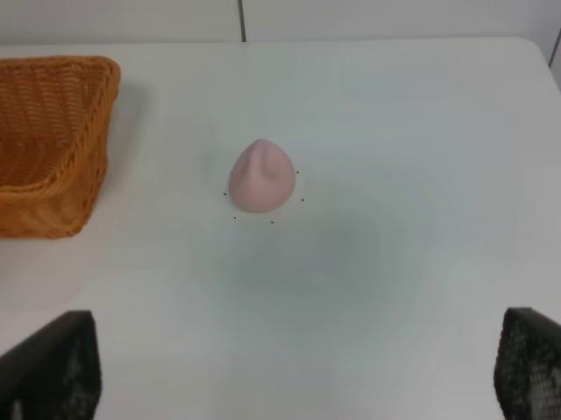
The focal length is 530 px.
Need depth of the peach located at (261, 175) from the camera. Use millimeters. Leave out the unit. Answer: 476
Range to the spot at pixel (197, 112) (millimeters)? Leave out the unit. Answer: 601
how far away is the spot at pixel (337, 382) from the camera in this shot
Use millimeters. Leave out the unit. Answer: 382
